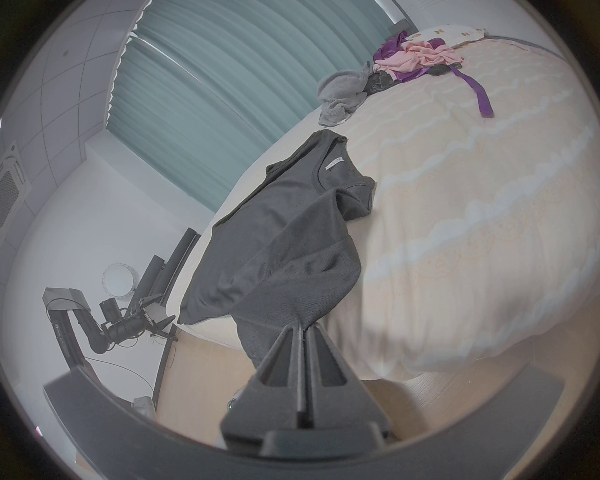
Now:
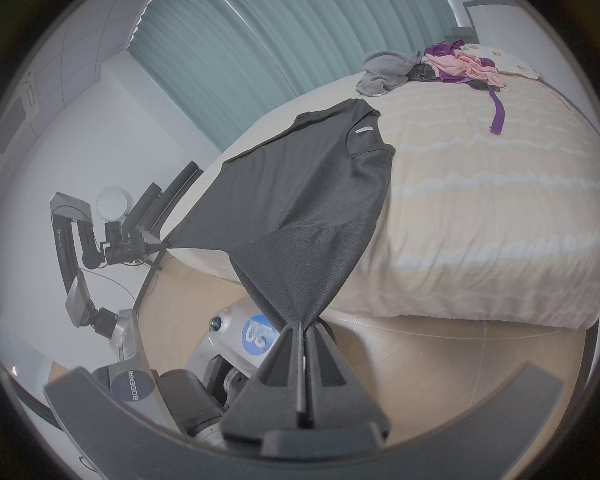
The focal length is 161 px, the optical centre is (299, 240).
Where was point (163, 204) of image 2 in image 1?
[168, 274]
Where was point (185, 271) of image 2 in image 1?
[201, 340]
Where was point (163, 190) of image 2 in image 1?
[166, 261]
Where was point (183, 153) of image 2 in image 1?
[179, 222]
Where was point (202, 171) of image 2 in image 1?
[199, 235]
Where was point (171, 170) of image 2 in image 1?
[171, 240]
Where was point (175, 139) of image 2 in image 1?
[169, 210]
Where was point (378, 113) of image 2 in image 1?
[344, 139]
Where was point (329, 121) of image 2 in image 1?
[299, 166]
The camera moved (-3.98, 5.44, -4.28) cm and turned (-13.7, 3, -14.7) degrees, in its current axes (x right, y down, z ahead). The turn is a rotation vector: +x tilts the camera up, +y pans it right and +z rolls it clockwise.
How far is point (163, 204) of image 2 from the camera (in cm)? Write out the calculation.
Same point in image 1: (168, 274)
Lens distortion: too large to triangulate
Depth by eye ≈ 177.9 cm
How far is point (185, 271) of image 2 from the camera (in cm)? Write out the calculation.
Same point in image 1: (201, 340)
Lens distortion: too large to triangulate
Depth by eye ≈ 134.1 cm
